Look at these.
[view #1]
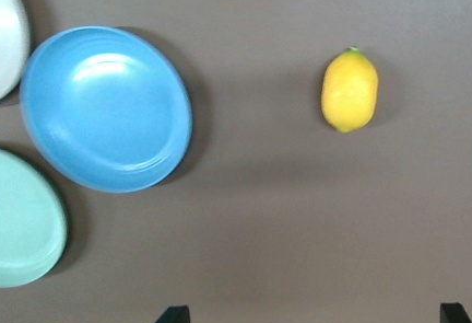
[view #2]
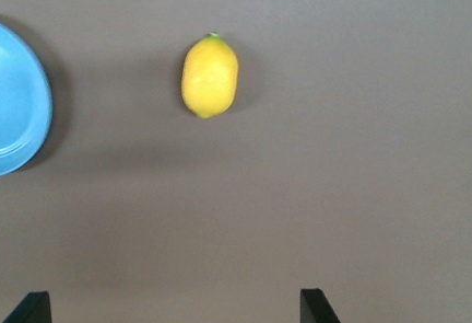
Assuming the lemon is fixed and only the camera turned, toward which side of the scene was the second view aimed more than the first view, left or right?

Right

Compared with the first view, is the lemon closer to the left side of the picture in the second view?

Yes

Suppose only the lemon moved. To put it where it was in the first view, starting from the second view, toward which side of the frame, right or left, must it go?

Right

